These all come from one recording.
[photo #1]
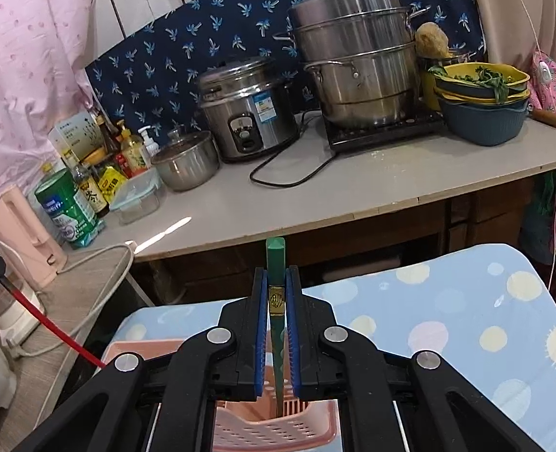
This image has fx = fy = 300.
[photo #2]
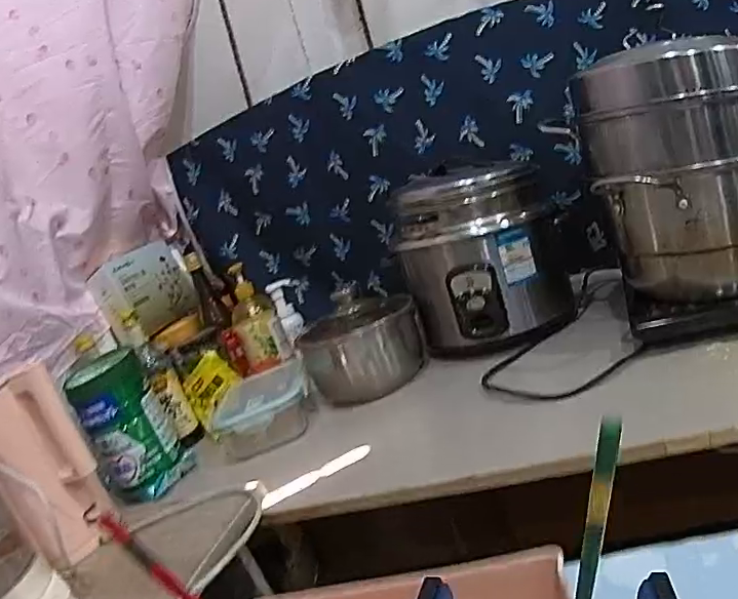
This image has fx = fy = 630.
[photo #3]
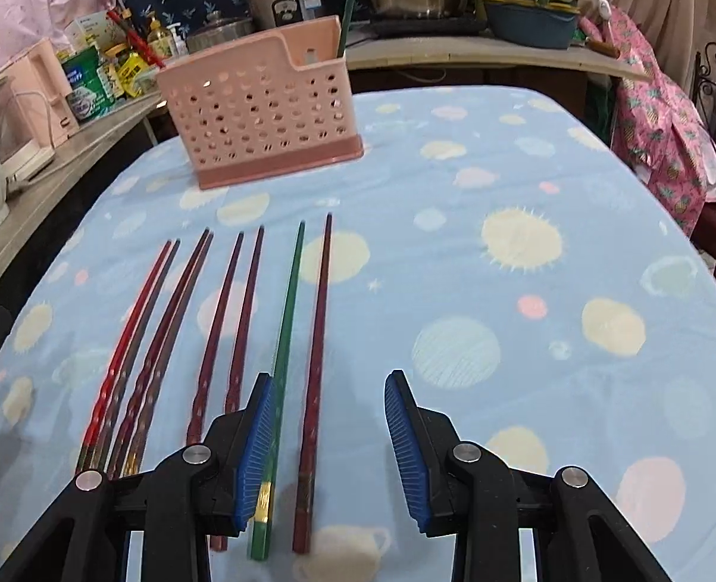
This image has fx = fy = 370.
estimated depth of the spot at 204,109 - 31cm
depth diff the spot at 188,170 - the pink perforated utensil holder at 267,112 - 10cm
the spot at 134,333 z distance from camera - 24cm
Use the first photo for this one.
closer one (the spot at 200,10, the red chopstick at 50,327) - the red chopstick at 50,327
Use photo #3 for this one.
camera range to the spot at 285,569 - 13cm
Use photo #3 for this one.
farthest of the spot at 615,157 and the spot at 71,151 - the spot at 71,151
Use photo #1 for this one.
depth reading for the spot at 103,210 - 85cm
